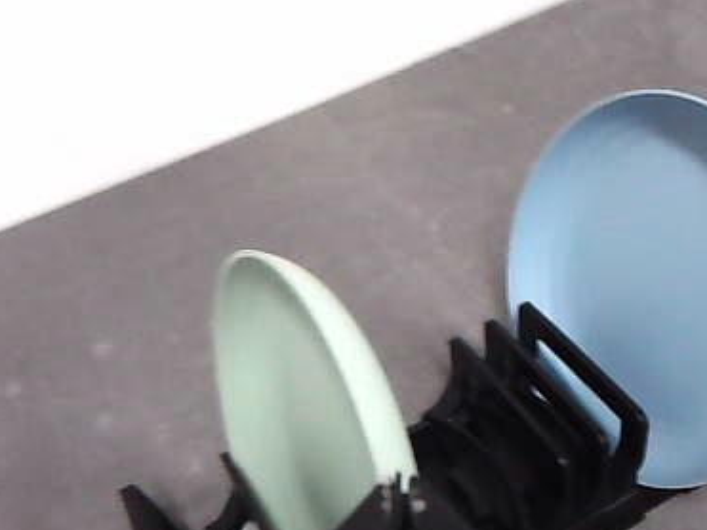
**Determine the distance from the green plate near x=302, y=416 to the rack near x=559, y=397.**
Approximately 13.0 centimetres.

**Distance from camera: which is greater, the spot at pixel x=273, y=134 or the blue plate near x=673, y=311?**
The spot at pixel x=273, y=134.

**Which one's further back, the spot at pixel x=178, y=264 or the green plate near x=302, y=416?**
The spot at pixel x=178, y=264.

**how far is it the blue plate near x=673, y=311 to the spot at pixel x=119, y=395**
Approximately 36.4 centimetres.

